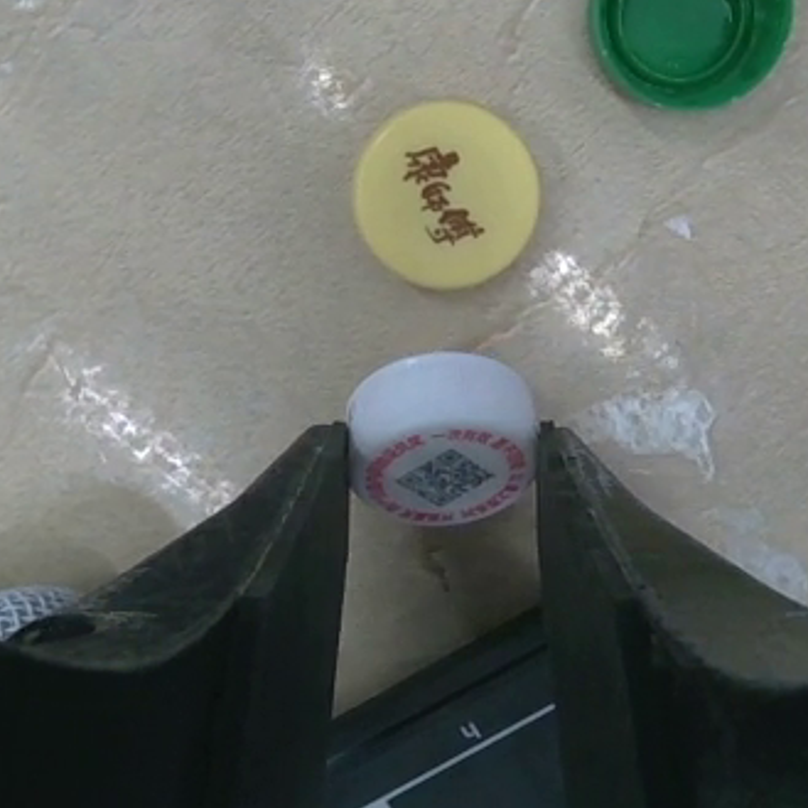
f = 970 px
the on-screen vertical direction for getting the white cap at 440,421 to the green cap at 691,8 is up
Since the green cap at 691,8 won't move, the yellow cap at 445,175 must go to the right in the image to meet it.
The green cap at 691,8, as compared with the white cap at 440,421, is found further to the right in the image.
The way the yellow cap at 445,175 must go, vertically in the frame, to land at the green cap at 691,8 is up.
